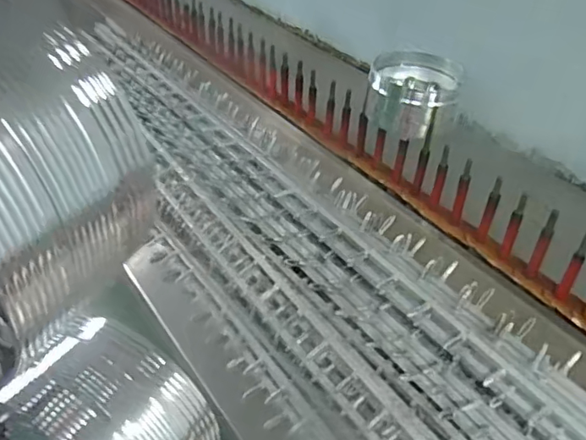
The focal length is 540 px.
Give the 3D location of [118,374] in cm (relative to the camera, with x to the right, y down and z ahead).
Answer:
(-11.5, 10.2, 35.9)

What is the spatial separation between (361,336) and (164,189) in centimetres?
53.5

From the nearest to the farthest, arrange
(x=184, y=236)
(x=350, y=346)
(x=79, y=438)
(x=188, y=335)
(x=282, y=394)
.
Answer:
1. (x=79, y=438)
2. (x=350, y=346)
3. (x=282, y=394)
4. (x=188, y=335)
5. (x=184, y=236)

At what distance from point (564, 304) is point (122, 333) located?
692 mm

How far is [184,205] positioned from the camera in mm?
1076

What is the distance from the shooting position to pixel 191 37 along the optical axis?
1.574 meters

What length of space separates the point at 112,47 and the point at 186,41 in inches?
9.19

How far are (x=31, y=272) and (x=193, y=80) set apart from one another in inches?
46.71

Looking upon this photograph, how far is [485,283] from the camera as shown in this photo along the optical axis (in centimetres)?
85.6

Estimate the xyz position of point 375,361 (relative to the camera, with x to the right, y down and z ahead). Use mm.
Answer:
(118, 202, 773)

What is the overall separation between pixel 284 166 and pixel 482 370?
0.524 metres

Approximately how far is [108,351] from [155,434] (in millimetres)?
62

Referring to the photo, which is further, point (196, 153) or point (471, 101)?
point (471, 101)

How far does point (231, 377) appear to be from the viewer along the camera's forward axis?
94.4 cm

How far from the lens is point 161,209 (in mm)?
1142

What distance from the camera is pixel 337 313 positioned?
0.810 m

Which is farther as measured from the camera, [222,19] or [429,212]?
[222,19]

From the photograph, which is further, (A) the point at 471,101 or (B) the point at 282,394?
(A) the point at 471,101

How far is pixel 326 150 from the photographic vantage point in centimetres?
112.3

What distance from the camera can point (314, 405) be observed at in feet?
2.808

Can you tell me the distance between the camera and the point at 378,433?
0.716 meters

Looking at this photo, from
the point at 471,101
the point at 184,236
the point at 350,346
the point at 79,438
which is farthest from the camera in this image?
the point at 471,101

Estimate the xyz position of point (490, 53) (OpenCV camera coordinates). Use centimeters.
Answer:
(47.7, -40.2, 131.3)
